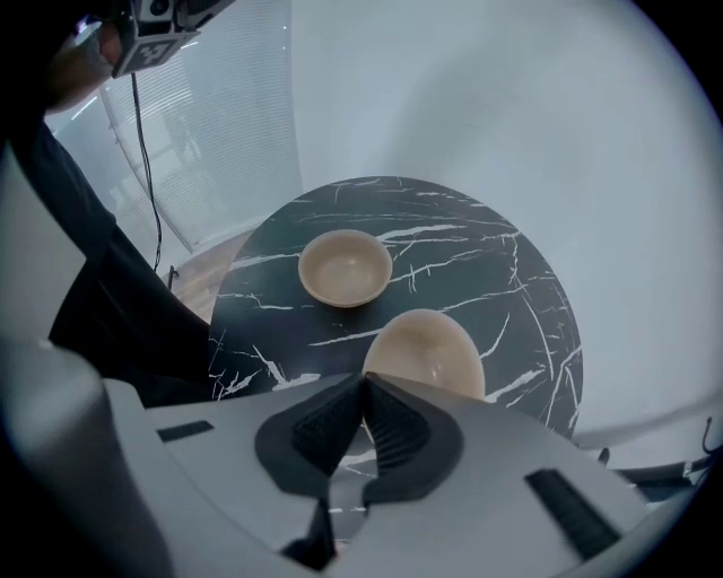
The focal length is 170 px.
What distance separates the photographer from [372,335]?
8.66 inches

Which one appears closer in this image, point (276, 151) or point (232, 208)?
point (276, 151)

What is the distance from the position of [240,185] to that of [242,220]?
31.5cm

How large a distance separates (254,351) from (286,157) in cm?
141.8

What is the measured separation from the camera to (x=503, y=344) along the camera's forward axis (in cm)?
22.3

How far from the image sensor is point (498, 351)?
0.712ft

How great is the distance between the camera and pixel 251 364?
185 millimetres

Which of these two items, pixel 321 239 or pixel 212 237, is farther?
pixel 212 237

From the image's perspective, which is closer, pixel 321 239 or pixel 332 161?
pixel 321 239

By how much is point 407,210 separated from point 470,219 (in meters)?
0.181

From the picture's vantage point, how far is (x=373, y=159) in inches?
29.37

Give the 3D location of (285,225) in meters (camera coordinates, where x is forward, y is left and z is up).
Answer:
(0.314, 0.157, 0.127)

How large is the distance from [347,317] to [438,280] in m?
0.165

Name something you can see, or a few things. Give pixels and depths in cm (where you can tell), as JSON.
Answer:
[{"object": "held bowl", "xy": [427, 352]}, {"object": "round black desk", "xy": [485, 254], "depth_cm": 32.5}]

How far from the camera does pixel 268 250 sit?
0.279 metres

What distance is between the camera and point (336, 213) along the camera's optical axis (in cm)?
34.2

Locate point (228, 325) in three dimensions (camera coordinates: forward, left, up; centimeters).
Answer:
(20.5, 19.4, -5.4)

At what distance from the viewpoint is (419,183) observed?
457 millimetres
